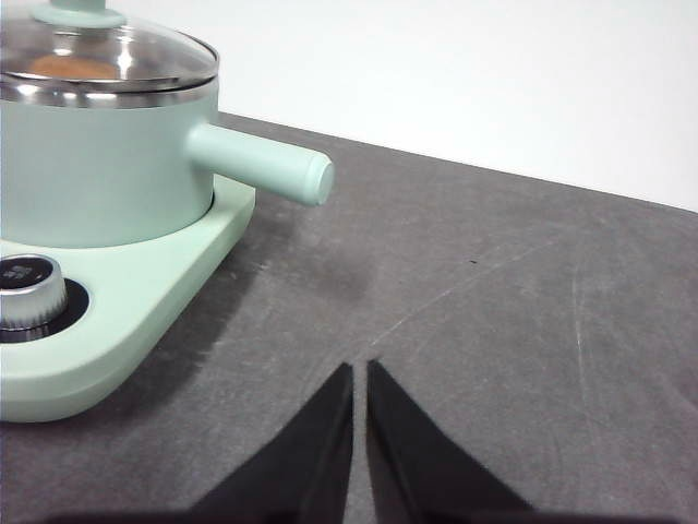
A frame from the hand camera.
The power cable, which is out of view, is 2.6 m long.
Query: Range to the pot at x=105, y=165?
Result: Approximately 25.7 cm.
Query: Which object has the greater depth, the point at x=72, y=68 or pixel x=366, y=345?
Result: I think pixel x=366, y=345.
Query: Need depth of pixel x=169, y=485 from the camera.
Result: 22.5 cm.
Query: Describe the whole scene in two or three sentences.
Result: A pale green pot with a clear lid and a side handle sits on a matching base with a silver dial, at the left of a dark grey surface. The rest of the surface is mostly bare, with a plain white background behind it. Dark gripper fingers reach in from the bottom edge.
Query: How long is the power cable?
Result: 2.6 m
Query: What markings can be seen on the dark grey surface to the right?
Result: The dark grey surface has faint, pale scratch-like lines running across it.
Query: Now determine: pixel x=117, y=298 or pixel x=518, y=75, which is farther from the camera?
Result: I'd go with pixel x=518, y=75.
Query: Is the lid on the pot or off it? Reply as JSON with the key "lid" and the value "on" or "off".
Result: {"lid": "on"}
